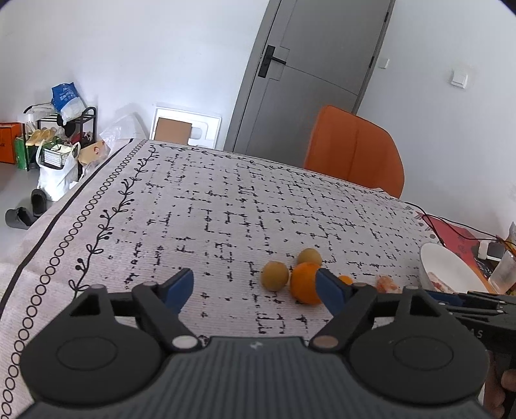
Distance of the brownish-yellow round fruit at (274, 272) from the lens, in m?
About 0.210 m.
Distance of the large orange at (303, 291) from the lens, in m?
About 0.200 m.
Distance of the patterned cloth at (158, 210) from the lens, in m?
About 0.259 m.
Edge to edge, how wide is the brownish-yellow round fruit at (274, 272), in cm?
About 2.6 cm.
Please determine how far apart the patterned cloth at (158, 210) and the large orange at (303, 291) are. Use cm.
About 18.0 cm.
